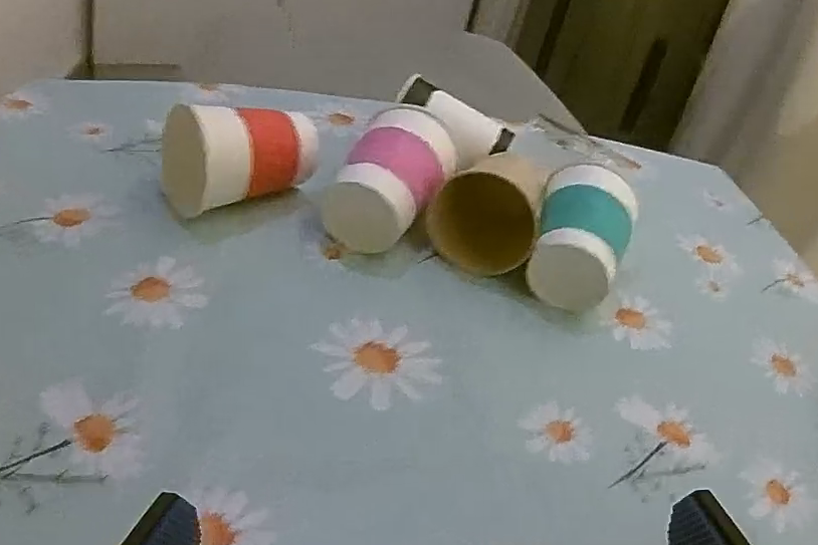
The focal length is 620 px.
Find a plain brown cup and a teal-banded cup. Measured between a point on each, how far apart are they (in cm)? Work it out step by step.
Plain brown cup: pixel (488, 214), depth ~ 40.4 cm
Teal-banded cup: pixel (582, 242), depth ~ 36.6 cm
Offset in the image plane ~ 5.8 cm
Depth offset = 40.4 - 36.6 = 3.8 cm
Total distance = sqrt(offset in the image plane**2 + depth offset**2) = sqrt(5.8**2 + 3.8**2) = 6.9 cm
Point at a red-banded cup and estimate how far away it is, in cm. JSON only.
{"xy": [245, 157], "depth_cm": 36.1}
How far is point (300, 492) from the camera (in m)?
0.258
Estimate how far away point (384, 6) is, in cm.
145.1
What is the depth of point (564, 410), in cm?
33.2
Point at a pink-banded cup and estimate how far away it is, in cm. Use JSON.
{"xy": [388, 182], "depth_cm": 36.4}
